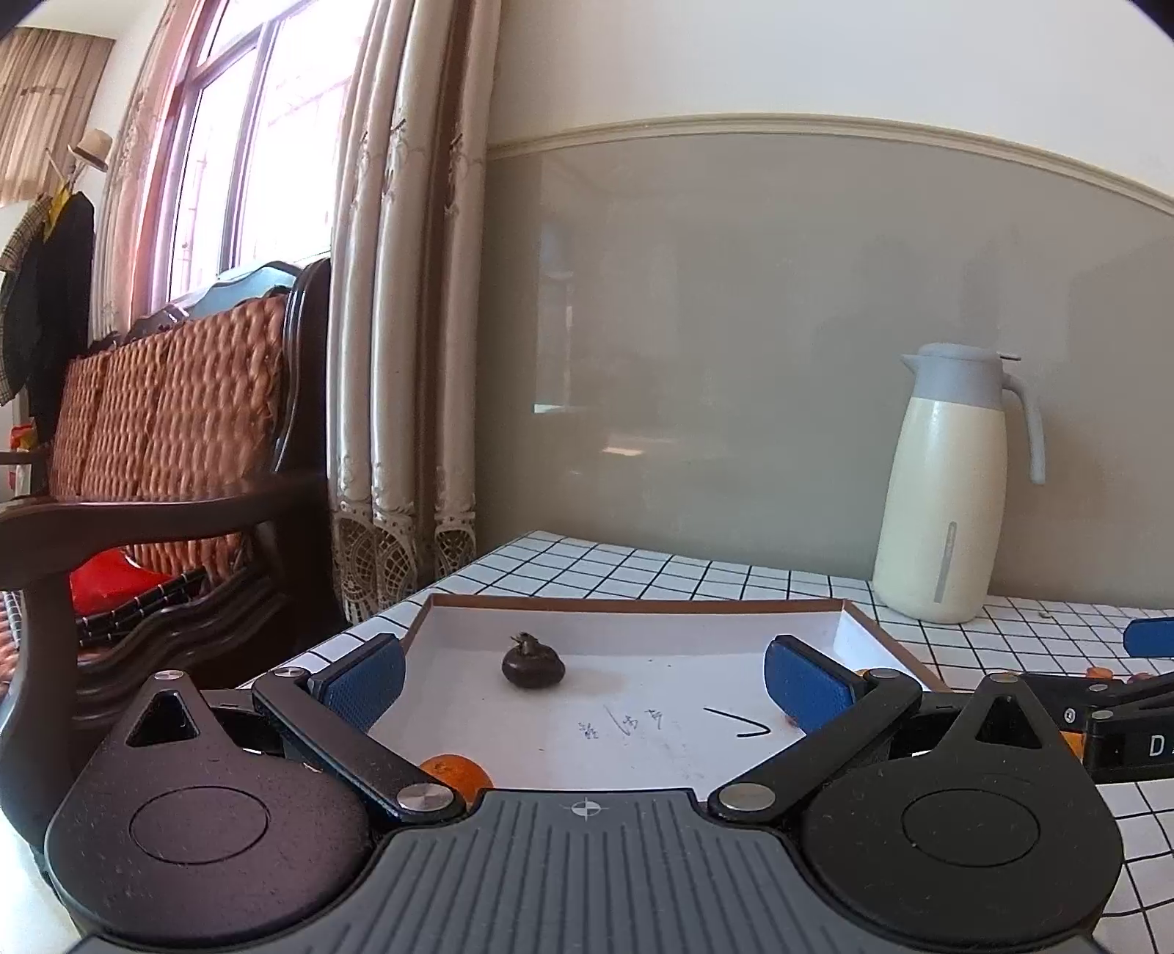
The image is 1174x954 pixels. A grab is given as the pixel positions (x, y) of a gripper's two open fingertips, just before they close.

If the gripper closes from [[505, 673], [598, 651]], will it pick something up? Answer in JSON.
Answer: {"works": false, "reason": "blocked"}

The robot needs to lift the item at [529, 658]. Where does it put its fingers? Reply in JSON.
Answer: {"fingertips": [[478, 671], [591, 677]]}

